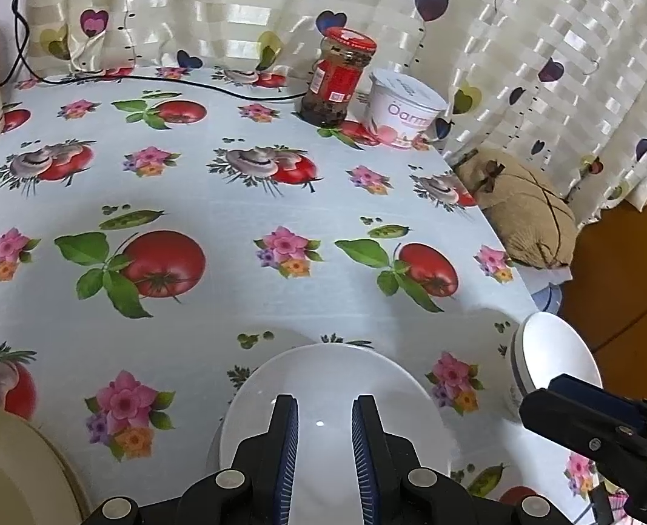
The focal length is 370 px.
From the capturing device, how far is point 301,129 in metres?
0.468

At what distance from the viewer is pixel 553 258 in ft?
2.074

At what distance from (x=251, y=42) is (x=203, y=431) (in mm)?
537

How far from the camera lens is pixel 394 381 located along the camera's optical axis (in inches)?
7.14

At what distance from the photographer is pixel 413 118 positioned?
0.476 metres

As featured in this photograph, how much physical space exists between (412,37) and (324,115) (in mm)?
243

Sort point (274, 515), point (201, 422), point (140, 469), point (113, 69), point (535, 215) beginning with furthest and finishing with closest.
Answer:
point (535, 215)
point (113, 69)
point (201, 422)
point (140, 469)
point (274, 515)

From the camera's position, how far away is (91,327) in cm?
21.6

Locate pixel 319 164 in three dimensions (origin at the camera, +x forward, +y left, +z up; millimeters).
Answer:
(421, 4, 114)

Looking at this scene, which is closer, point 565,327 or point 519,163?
point 565,327

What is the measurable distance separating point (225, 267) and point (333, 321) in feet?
0.309

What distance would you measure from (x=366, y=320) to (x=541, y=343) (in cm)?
16.0

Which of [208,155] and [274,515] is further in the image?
[208,155]

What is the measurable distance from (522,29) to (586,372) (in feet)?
1.888

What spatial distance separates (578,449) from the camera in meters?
0.107

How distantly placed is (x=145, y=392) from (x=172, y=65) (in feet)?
1.668

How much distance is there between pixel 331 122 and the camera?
486 mm

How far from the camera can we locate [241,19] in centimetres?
45.6

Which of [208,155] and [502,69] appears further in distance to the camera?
[502,69]

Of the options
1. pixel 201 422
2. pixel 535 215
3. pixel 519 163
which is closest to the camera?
pixel 201 422

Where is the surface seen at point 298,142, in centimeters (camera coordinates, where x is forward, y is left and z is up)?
(44.1, 3.0, 14.8)

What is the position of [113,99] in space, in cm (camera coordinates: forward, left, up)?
(40.9, 27.7, 22.9)

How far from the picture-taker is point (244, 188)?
1.157ft
